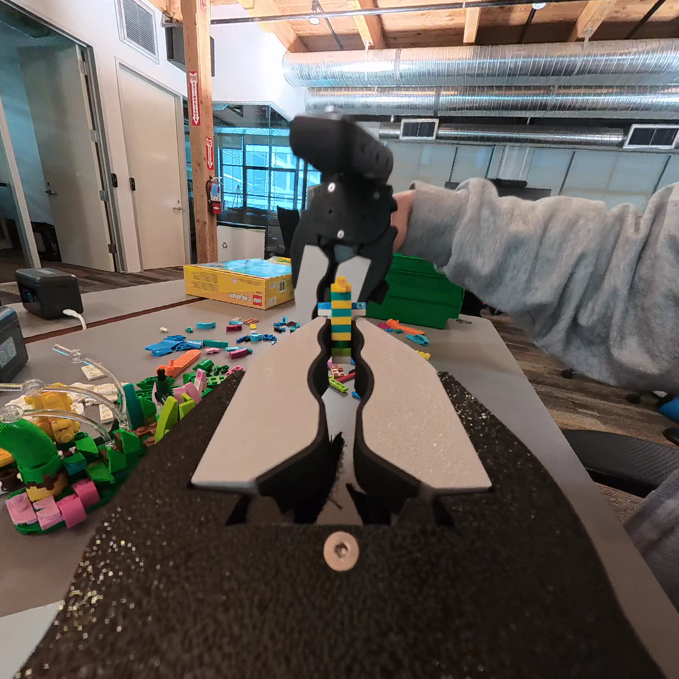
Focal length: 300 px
The distance between the camera and the point at 129,328 comes out to 0.42 metres.
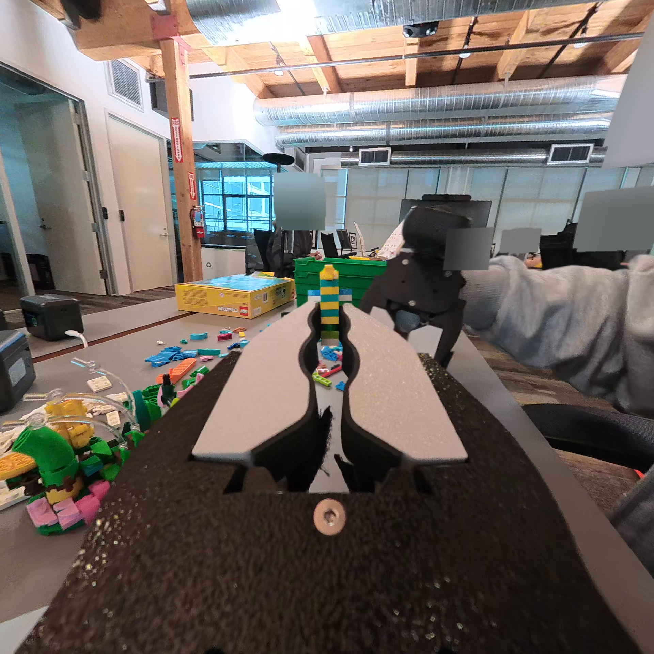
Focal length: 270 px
The distance between the camera and the point at 124,204 comes out to 3.96 metres.
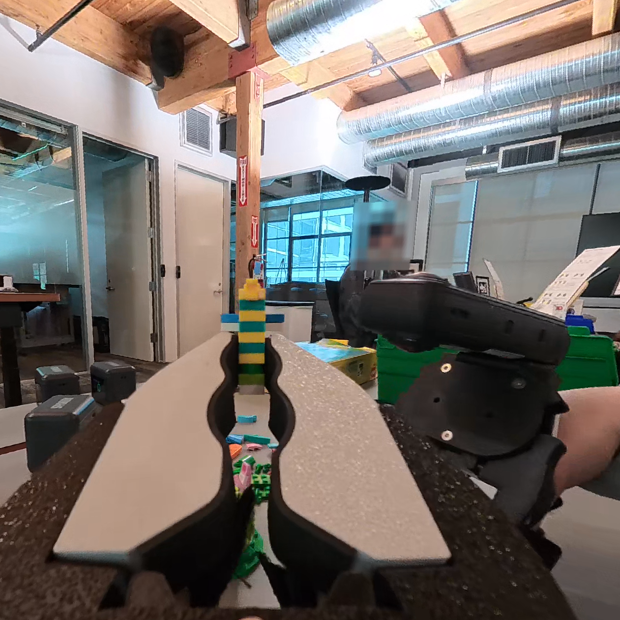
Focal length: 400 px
The distance between the camera and the point at 87,433 comes out to 0.08 metres.
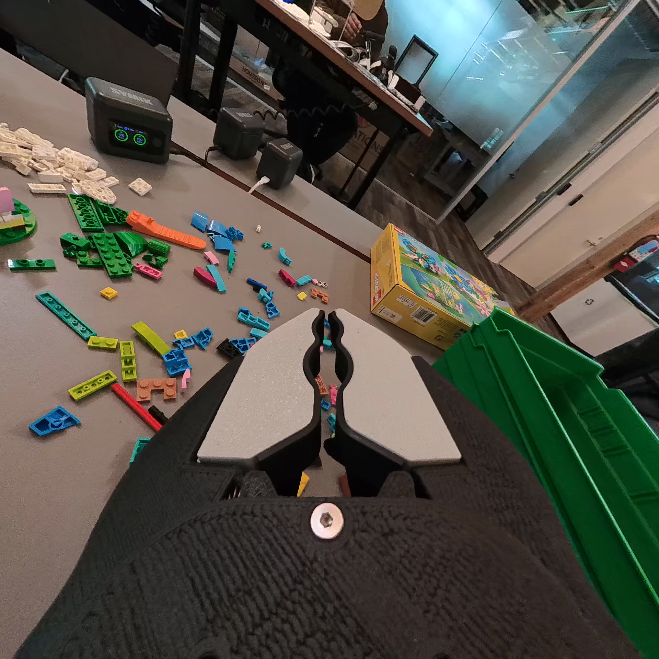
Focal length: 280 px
The distance between the camera and the point at 321,336 comes out to 0.12 metres.
